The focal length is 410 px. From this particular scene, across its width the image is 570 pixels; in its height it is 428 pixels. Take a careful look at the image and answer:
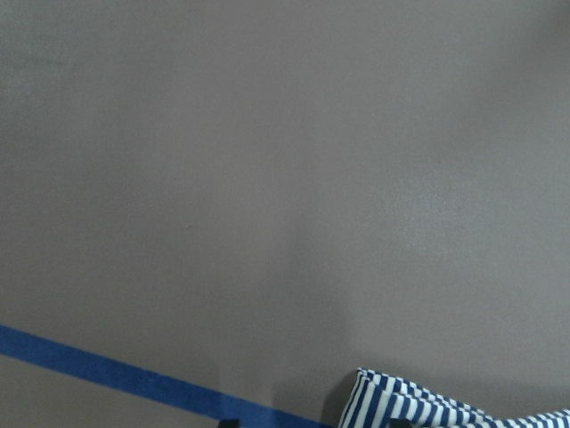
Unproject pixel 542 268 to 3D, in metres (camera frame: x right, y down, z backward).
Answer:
(0.132, 0.027, -0.212)

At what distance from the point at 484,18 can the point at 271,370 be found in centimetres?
24.3

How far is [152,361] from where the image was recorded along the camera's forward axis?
0.552ft

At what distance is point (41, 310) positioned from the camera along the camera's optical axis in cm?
16.6

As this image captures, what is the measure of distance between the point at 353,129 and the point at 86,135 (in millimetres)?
129

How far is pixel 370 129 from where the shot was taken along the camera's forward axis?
218 mm

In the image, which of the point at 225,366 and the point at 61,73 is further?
the point at 61,73

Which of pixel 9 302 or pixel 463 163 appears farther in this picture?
pixel 463 163

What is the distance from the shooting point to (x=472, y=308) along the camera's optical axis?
199mm

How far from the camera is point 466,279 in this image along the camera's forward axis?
203 mm

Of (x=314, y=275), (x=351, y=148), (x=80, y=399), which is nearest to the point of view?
(x=80, y=399)

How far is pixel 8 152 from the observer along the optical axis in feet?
0.59

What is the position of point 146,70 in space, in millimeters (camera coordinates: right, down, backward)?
(-68, -72, -204)

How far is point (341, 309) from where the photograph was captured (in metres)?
0.19

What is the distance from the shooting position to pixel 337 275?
192 mm

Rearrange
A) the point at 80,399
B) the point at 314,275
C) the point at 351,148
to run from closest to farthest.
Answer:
the point at 80,399
the point at 314,275
the point at 351,148

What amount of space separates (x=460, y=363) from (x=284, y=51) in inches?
7.04

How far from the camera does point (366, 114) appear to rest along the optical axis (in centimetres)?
22.1

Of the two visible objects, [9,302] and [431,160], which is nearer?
[9,302]

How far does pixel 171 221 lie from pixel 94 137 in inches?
2.09

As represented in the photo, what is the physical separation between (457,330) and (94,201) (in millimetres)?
175

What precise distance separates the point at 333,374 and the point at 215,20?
186 mm

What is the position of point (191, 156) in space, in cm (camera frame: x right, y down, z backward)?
(-4.4, -2.8, -19.6)
